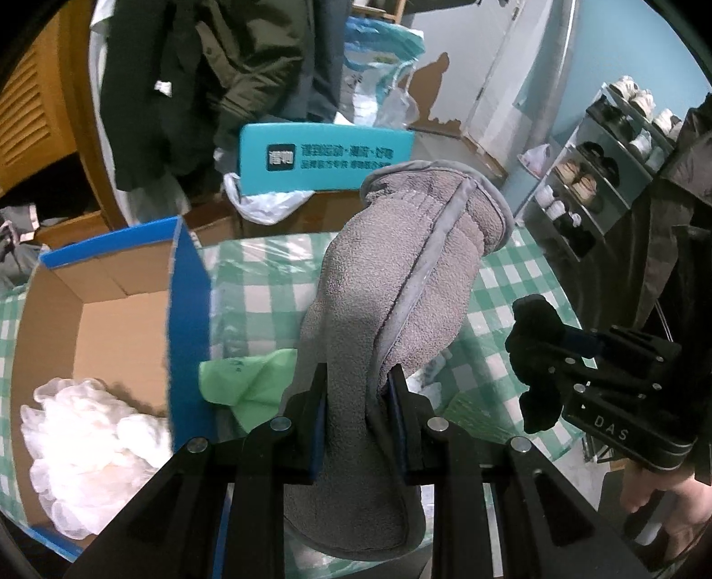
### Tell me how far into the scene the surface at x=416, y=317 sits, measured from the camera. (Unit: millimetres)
115 millimetres

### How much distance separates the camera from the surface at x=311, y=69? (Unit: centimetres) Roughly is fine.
39 centimetres

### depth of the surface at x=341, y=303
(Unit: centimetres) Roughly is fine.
10 centimetres

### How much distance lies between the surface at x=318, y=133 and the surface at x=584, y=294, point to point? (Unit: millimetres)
943 millimetres

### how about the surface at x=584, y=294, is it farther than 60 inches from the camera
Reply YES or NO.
NO

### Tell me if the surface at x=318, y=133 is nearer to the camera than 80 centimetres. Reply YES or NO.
YES

